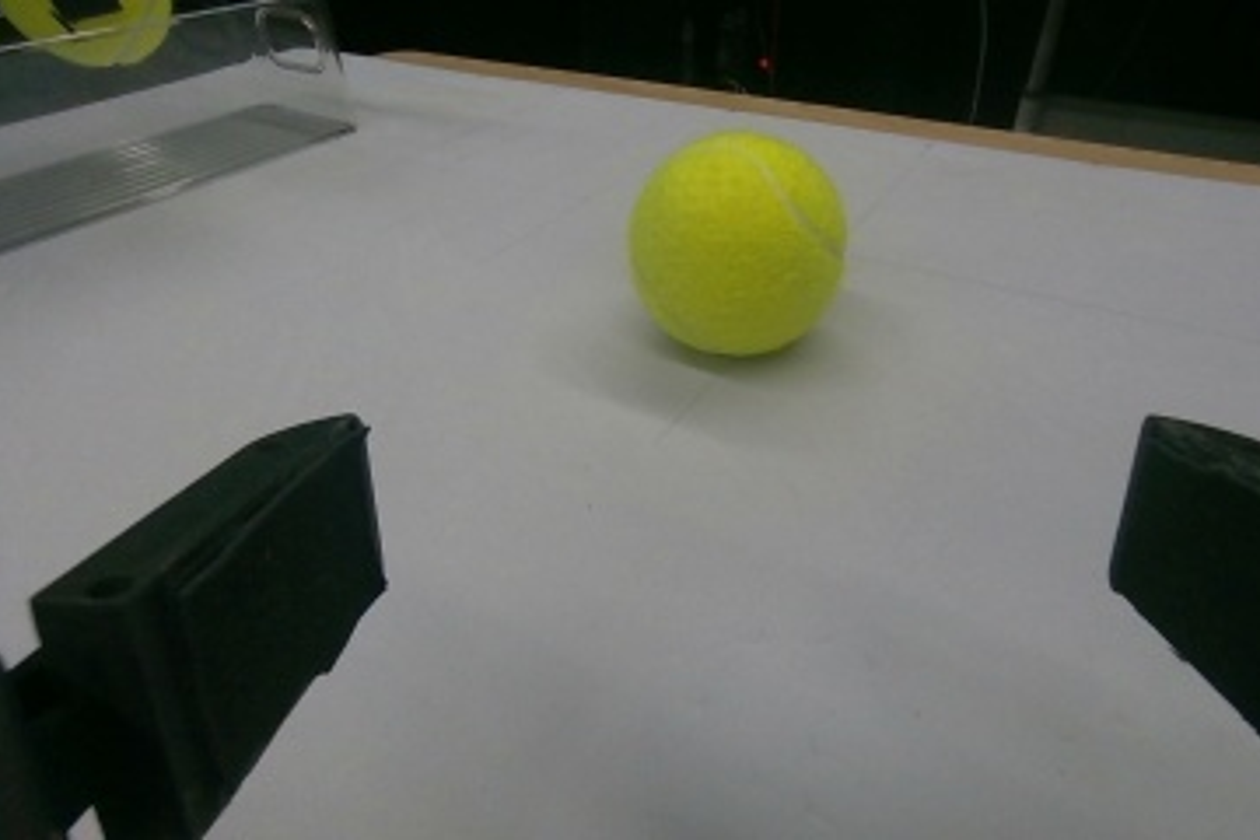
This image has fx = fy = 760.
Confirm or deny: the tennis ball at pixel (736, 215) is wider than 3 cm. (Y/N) Y
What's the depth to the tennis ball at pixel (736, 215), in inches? 8.0
